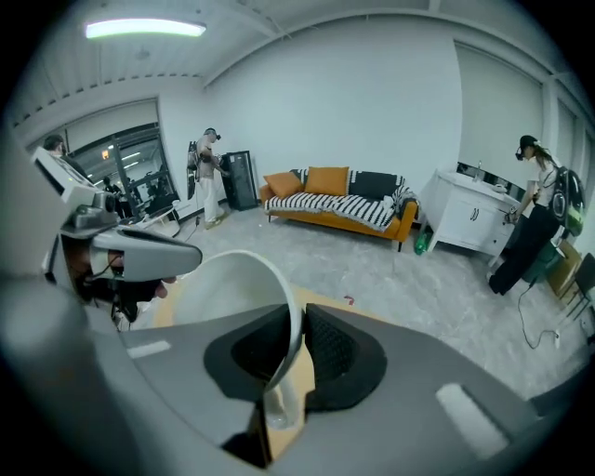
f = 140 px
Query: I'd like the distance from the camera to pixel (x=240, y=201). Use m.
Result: 2.39
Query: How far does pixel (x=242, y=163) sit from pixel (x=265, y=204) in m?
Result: 1.08
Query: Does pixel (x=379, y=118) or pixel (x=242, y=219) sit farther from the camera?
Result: pixel (x=242, y=219)
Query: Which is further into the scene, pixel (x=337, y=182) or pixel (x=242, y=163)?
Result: pixel (x=242, y=163)
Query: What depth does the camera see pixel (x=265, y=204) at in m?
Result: 1.70
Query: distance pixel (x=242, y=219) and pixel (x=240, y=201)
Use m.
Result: 0.48
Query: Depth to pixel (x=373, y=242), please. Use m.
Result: 1.38
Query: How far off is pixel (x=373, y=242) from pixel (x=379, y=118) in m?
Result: 1.36
